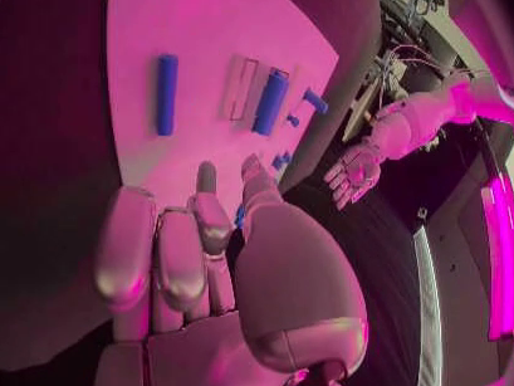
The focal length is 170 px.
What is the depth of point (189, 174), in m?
0.188
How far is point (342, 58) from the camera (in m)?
0.265
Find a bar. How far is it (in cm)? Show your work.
Pixel: (167, 94)
Opposite edges: (165, 135), (168, 54)
Apparent size = √((168 - 165)² + (135 - 54)²) = 81 px
Real size ≈ 4.8 cm
Depth = focal length × real size / apparent size = 170 × 4.8 / 81 = 10.1 cm
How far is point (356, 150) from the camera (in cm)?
36.9
